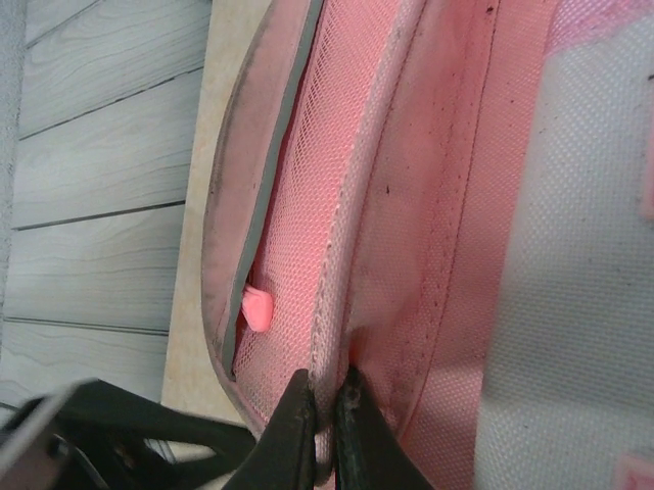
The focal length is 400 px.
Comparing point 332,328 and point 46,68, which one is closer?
point 332,328

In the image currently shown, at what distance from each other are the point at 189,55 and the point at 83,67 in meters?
0.160

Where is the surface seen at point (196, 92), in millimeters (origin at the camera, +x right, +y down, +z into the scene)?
(-221, -256, 668)

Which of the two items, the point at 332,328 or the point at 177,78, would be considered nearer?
the point at 332,328

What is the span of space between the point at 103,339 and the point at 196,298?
22.5 centimetres

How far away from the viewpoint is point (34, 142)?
567 mm

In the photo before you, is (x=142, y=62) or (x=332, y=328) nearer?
(x=332, y=328)

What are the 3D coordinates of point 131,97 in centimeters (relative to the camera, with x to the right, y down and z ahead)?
(-31.2, -23.2, 62.6)

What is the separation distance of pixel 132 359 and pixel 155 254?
18.3 centimetres

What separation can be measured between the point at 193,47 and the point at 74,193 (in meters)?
0.304

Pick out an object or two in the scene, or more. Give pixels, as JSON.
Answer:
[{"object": "student bag", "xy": [410, 184]}, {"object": "open-weave mesh panel", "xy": [295, 204]}]

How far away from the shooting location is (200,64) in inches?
26.22

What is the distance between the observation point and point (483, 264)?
12.9 cm

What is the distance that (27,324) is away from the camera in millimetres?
582

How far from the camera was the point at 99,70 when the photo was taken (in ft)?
1.971

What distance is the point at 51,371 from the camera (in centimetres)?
60.8

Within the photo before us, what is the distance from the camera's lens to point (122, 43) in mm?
611

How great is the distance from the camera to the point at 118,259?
2.103ft
